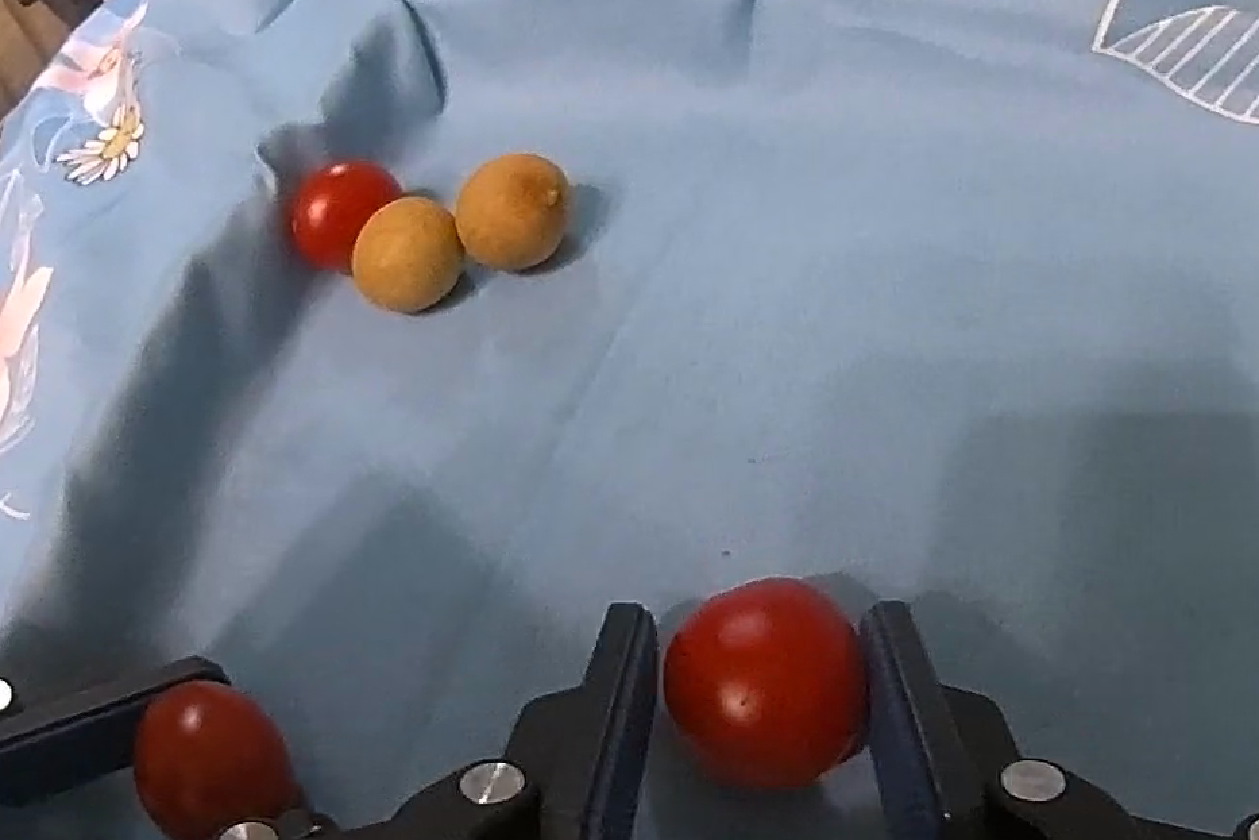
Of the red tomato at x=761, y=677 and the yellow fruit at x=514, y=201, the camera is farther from the yellow fruit.
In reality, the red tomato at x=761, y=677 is 2.7 cm wide.
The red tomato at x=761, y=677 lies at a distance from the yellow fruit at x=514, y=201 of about 11.5 cm.
